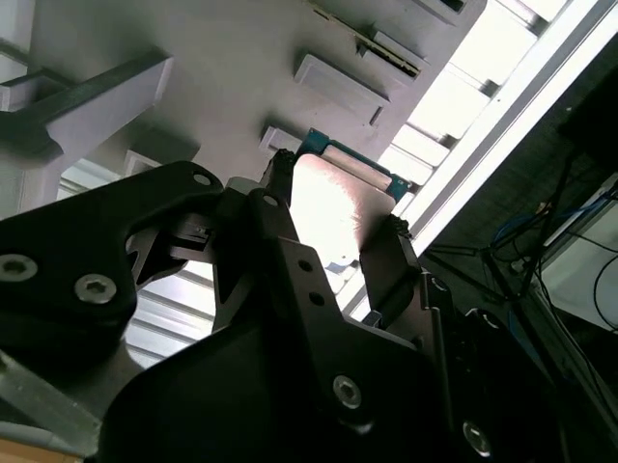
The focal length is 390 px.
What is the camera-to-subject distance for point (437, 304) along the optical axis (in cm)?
10.5

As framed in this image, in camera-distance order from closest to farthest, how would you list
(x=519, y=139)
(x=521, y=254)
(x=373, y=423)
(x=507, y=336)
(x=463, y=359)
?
(x=373, y=423) → (x=463, y=359) → (x=507, y=336) → (x=519, y=139) → (x=521, y=254)

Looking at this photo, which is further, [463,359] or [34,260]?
[463,359]

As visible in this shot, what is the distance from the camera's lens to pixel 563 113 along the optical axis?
3.451ft

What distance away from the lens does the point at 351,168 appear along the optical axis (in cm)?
14.0

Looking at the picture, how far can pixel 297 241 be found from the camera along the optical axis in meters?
0.098

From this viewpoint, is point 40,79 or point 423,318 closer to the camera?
point 423,318

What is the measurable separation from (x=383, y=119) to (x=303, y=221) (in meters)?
0.121

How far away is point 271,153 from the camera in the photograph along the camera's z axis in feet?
0.845

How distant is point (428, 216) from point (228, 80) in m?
0.171

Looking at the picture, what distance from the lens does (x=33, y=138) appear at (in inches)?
4.61

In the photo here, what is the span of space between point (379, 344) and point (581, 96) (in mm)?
1249

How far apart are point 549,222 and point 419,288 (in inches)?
44.21

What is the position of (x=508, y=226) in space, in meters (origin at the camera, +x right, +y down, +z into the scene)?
(0.657, -0.011, 1.245)

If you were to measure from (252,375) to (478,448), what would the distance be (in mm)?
40

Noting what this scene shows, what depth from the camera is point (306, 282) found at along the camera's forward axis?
82mm

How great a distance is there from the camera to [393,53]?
0.202 metres

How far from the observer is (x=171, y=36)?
0.718ft

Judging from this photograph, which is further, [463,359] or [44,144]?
[44,144]

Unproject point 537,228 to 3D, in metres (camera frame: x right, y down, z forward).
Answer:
(0.709, -0.004, 1.172)

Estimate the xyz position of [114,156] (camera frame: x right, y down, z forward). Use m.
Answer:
(-0.133, -0.050, 0.262)

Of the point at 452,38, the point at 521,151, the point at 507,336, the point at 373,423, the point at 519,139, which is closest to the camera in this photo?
the point at 373,423

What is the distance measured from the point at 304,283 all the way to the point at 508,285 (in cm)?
110.7
